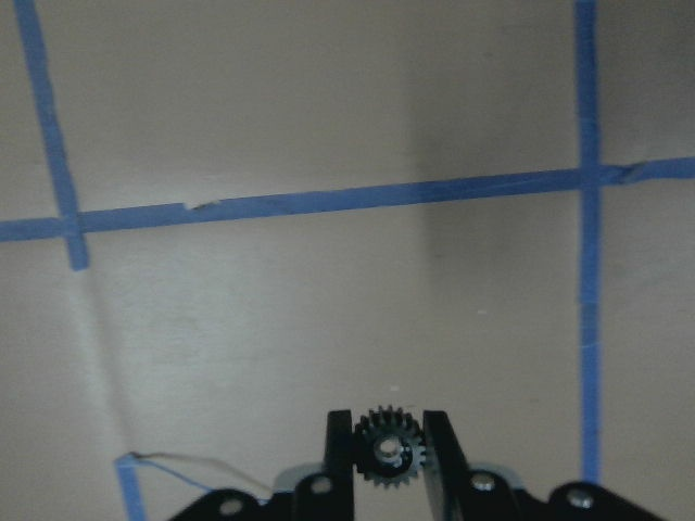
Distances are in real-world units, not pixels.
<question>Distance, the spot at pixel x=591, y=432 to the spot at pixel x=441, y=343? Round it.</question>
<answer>It comes to 0.10 m.</answer>
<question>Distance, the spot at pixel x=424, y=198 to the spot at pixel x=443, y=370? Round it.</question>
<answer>It comes to 0.09 m.</answer>
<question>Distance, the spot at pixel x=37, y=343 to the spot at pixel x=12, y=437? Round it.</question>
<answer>It comes to 0.06 m.</answer>
